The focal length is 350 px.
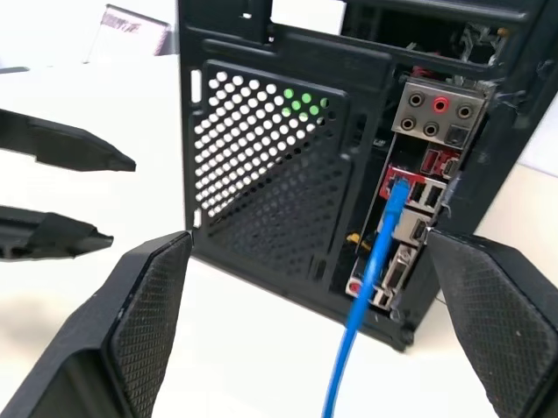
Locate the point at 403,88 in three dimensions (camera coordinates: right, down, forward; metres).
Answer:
(0.060, -0.058, 0.166)

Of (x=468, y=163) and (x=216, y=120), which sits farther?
(x=216, y=120)

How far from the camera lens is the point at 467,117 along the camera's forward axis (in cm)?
15.8

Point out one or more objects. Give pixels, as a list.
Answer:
- blue ethernet cable (375, 253)

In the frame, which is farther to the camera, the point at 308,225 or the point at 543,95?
the point at 308,225

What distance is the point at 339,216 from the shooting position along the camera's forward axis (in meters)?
0.215

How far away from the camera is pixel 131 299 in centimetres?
6.4

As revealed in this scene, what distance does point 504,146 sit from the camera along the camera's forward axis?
0.157m

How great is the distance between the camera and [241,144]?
0.216 metres

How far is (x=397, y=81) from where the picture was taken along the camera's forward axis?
165 millimetres

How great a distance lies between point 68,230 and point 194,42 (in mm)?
120

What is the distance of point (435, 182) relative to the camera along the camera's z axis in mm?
182

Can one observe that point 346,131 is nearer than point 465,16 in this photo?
No

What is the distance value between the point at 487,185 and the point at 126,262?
0.549ft

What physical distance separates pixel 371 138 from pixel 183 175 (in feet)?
0.444

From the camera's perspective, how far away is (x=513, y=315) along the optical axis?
2.57 inches

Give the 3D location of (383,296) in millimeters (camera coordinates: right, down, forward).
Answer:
(72, 60, 235)

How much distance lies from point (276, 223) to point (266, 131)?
0.214ft
